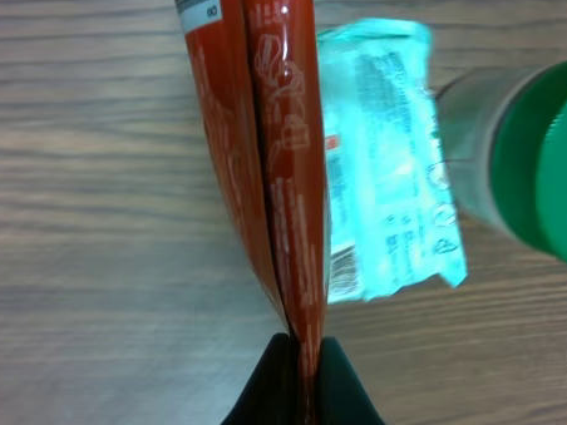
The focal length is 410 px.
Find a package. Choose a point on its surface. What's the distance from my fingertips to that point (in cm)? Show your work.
Where the fingertips would meet: at (310, 357), depth: about 9.5 cm
Package: at (397, 246), depth: about 17.5 cm
Ahead = object depth - fingertip depth = 17.5 - 9.5 = 8.0 cm
Right of the fingertips: about 3.7 cm
Down from the fingertips: about -1.8 cm
Distance = sqrt(ahead^2 + right^2 + down^2) = sqrt(8.0^2 + 3.7^2 + (-1.8)^2) = 9.0 cm
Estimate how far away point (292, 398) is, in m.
0.073
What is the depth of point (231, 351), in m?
0.205
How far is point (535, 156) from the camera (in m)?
0.116
